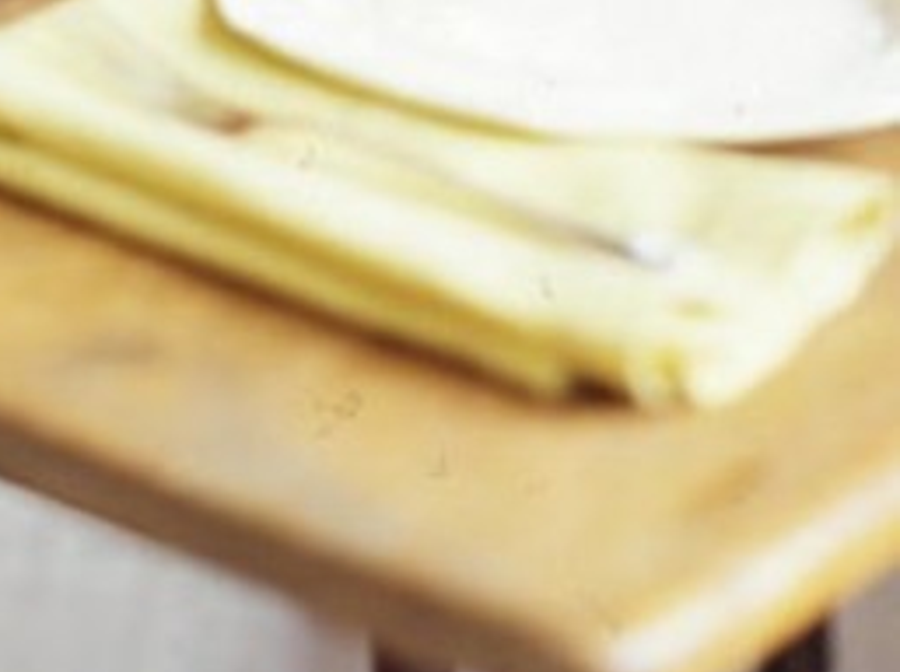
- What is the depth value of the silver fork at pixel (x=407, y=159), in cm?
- ~179.6 cm
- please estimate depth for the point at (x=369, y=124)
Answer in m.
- ~1.823 m
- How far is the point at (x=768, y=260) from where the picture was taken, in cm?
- ~172.8 cm
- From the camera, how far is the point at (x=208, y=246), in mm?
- ~1754 mm
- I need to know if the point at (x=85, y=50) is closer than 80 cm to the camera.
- no
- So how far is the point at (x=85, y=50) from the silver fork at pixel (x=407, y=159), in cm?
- ~12.0 cm
